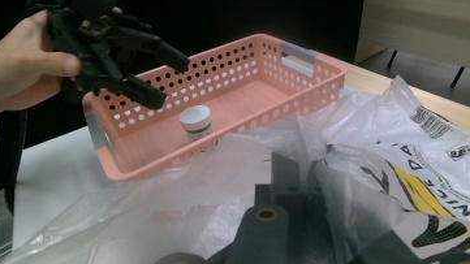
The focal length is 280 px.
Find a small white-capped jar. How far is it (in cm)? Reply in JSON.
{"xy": [195, 117], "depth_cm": 35.1}
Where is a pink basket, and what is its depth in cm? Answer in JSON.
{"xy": [254, 86], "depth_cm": 50.9}
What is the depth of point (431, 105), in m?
0.429
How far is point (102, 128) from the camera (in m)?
0.326
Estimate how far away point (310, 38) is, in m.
1.163
